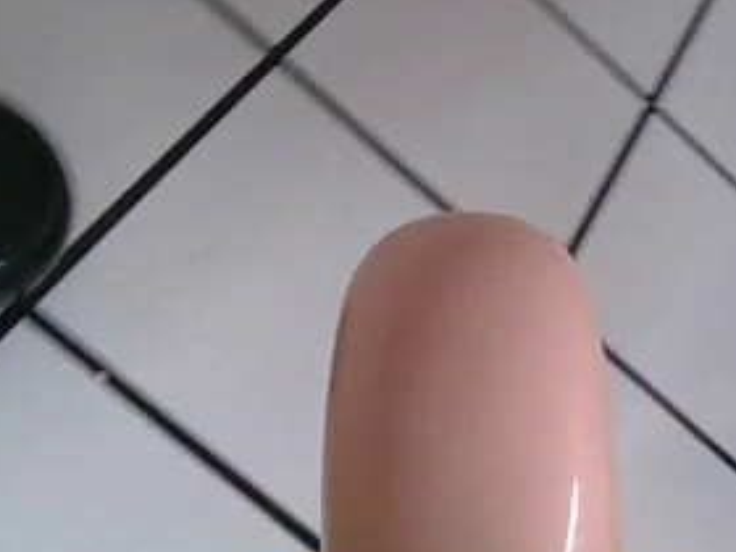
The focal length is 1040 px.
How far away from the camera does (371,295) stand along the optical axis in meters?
0.074

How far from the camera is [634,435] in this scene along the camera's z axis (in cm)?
28.7

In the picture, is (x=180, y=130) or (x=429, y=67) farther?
(x=429, y=67)

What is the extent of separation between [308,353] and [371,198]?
0.163 feet

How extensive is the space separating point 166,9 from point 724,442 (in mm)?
199

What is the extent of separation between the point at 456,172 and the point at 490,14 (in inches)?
2.59

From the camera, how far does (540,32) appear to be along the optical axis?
1.108 ft

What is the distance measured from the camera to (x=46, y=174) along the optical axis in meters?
0.215

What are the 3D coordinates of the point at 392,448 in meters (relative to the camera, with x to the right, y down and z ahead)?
(0.002, 0.011, 0.066)

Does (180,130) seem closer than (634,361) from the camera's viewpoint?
Yes

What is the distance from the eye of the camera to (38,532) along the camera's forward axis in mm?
205

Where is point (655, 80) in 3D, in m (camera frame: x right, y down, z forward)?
(0.101, -0.069, 0.358)

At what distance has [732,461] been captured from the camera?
30.2cm

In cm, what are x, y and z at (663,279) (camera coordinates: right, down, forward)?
(9.2, 0.1, 31.9)

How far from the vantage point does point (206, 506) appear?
0.223m

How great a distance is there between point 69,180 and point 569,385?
18.8 centimetres

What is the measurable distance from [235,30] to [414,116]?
0.055 metres

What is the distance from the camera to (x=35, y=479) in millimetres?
209

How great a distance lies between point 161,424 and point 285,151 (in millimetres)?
80

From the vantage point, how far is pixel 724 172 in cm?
35.7
